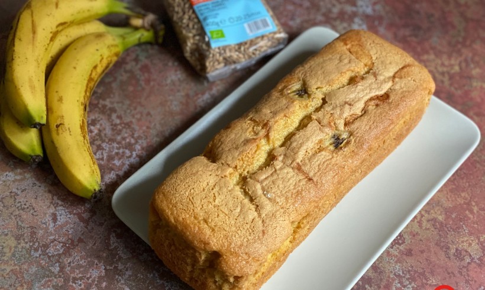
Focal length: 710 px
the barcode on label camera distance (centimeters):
74
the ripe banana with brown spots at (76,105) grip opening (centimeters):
4
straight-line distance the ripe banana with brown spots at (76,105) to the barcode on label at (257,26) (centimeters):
21
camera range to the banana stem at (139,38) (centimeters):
74
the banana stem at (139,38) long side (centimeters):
5
